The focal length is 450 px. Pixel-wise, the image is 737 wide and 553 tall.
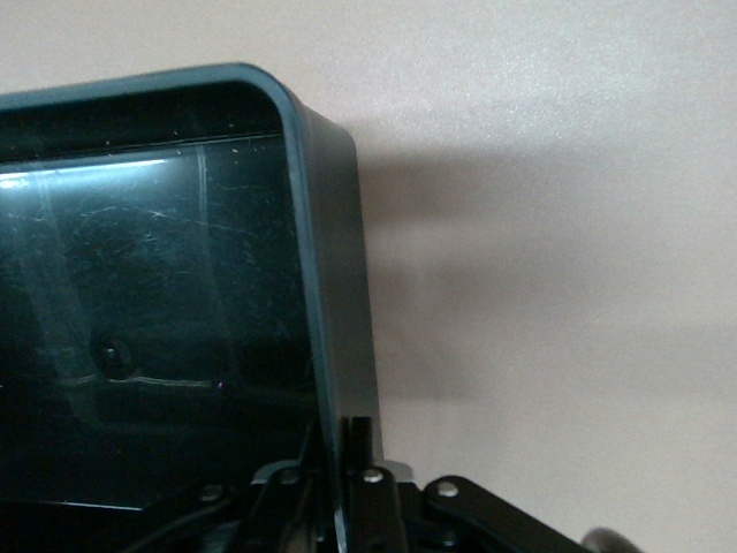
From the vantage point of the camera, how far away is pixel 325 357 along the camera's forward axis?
4.76 inches

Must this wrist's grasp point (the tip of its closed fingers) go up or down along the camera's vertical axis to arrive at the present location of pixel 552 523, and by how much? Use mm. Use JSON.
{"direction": "down", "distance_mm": 72}

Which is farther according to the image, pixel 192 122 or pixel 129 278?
pixel 129 278

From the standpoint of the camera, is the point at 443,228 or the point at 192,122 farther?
the point at 443,228

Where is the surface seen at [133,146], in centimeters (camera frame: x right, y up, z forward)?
(-11.2, 6.2, 20.8)

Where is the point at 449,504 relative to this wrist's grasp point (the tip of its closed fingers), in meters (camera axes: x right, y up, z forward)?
(0.029, 0.007, -0.060)

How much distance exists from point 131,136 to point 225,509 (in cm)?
15.2

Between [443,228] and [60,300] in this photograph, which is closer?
[443,228]

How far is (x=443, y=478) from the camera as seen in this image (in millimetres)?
114

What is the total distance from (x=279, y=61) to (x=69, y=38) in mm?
103

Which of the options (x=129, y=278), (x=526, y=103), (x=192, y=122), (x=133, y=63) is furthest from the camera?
(x=129, y=278)

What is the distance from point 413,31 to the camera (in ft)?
0.597

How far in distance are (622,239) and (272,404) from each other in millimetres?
192

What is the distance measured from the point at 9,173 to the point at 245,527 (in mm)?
236

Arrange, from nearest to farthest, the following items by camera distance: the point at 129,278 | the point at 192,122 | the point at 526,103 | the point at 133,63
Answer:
the point at 192,122, the point at 526,103, the point at 133,63, the point at 129,278

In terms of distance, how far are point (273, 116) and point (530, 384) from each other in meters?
0.167

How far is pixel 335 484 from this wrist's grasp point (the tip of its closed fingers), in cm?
3.4

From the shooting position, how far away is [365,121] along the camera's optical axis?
0.641ft

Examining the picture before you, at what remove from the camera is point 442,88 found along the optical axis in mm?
187

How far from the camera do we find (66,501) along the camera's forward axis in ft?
0.954

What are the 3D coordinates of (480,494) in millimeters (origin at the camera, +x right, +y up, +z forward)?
(27, -53, 108)

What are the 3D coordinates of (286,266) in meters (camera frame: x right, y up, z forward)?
(-0.042, 0.006, 0.220)

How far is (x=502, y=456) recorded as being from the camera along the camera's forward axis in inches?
9.08

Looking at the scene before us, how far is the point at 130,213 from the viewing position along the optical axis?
22.5 cm

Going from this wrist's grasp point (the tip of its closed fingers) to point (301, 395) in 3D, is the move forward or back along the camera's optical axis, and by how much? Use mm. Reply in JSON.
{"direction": "forward", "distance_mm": 76}

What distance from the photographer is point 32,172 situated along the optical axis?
22.6 cm

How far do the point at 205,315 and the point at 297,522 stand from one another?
6.31 inches
